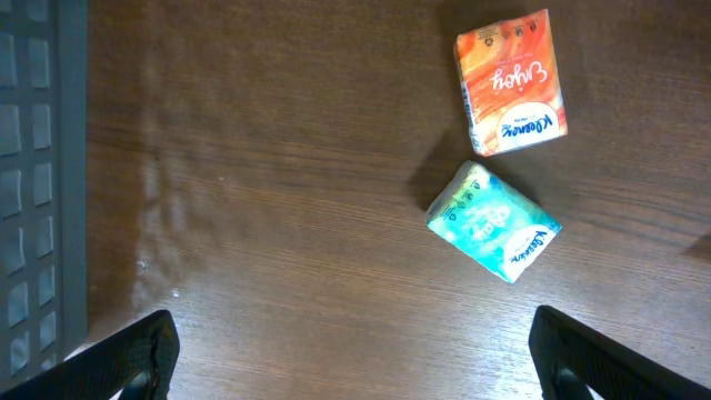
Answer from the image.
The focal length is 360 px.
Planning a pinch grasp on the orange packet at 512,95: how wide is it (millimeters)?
54
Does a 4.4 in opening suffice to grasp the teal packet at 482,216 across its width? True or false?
true
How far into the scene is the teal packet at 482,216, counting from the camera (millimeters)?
235
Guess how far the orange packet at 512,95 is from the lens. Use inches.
8.5
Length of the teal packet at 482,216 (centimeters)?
7.5
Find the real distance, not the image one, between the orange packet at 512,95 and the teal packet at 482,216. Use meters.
0.077
